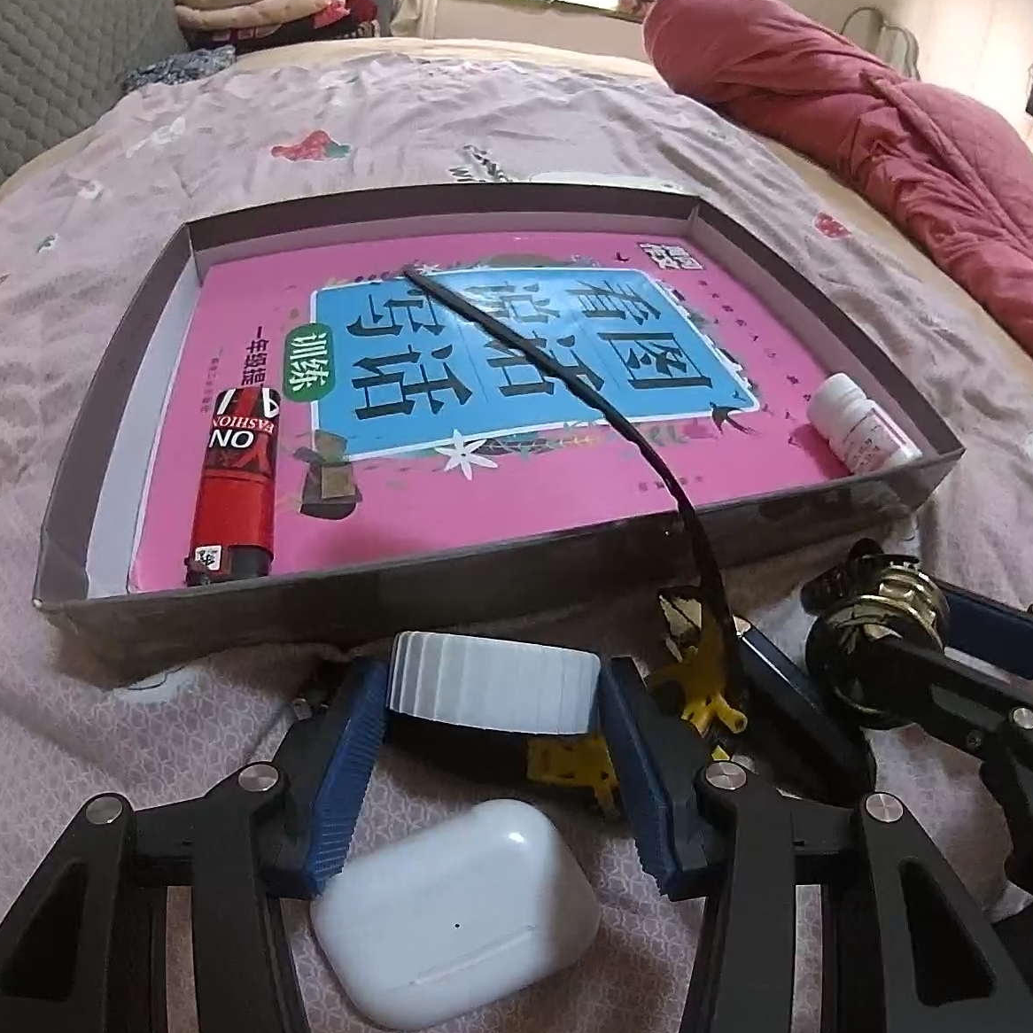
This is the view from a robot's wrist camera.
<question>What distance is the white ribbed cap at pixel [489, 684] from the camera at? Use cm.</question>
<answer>Somewhere near 10.5 cm.</answer>
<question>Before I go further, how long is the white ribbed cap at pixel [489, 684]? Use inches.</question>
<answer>Around 1.7 in, longest side.</answer>
